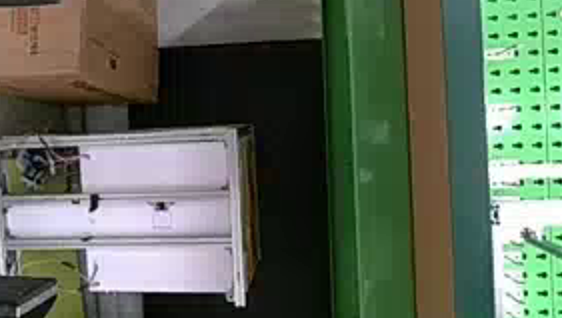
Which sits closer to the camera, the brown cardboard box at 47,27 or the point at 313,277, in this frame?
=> the brown cardboard box at 47,27
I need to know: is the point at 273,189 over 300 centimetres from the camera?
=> no
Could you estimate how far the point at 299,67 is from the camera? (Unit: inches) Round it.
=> about 49 inches
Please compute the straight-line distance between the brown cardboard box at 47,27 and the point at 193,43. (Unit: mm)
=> about 652 millimetres
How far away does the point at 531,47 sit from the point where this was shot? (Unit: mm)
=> about 1181 millimetres
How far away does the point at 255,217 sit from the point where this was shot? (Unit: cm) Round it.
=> about 108 centimetres
